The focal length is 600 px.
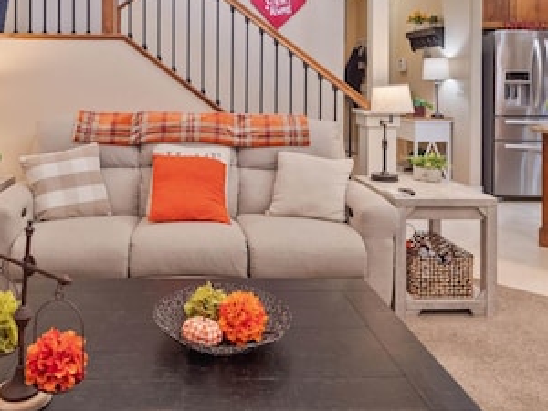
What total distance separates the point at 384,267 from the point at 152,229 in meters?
1.23

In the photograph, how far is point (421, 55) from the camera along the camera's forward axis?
7885 millimetres

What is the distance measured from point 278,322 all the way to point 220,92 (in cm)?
399

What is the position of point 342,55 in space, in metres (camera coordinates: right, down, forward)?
(0.62, -1.41, 5.59)

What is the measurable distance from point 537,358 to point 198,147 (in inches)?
80.3

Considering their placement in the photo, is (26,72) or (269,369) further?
(26,72)

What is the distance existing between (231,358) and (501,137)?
5.89 meters

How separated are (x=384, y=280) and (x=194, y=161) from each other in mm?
1211

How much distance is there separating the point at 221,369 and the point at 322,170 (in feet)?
6.58

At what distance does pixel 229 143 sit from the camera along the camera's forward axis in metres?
3.68

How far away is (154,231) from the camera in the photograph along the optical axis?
307 cm

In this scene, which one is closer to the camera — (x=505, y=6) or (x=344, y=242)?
(x=344, y=242)

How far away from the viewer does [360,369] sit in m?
1.70

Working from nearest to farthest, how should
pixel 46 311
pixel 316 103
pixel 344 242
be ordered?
pixel 46 311 → pixel 344 242 → pixel 316 103

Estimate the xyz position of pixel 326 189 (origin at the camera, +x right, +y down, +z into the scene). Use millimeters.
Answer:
(281, -106, 3474)

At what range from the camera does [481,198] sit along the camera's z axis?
11.3 feet

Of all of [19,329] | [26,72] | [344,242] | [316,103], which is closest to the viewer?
[19,329]

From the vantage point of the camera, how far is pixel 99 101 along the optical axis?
4.12 meters

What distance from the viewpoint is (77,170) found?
3380mm

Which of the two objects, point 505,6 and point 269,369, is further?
point 505,6

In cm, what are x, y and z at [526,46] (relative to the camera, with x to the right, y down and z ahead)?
(269, -174, 668)

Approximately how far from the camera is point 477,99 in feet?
22.6

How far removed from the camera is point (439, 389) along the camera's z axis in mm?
1606
